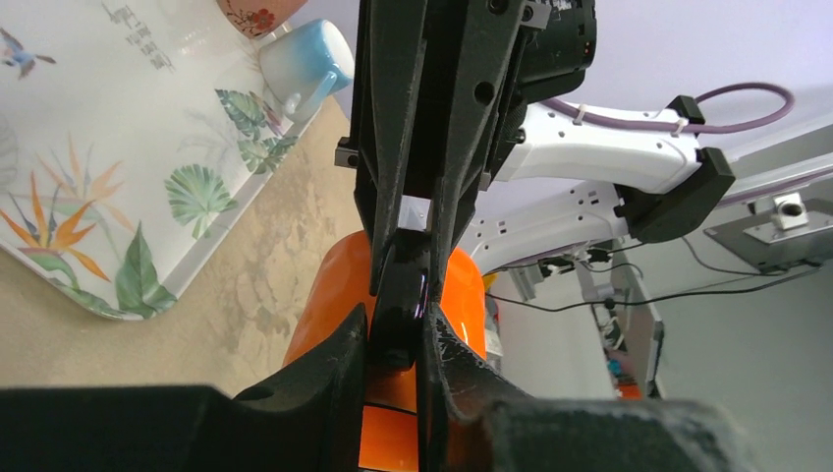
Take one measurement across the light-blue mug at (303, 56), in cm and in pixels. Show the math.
Actual size ≈ 9.0 cm
Edge pixels: (290, 31), (326, 98)
Apparent size = √((326 - 290)² + (98 - 31)²) = 76 px
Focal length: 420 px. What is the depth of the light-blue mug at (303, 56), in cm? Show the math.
Depth = focal length × actual size / apparent size = 420 × 9.0 / 76 = 49.7 cm
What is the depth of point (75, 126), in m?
0.294
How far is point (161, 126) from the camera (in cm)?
35.7
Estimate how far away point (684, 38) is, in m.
0.659
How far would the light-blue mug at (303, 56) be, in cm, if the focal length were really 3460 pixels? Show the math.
Depth = focal length × actual size / apparent size = 3460 × 9.0 / 76 = 409.7 cm
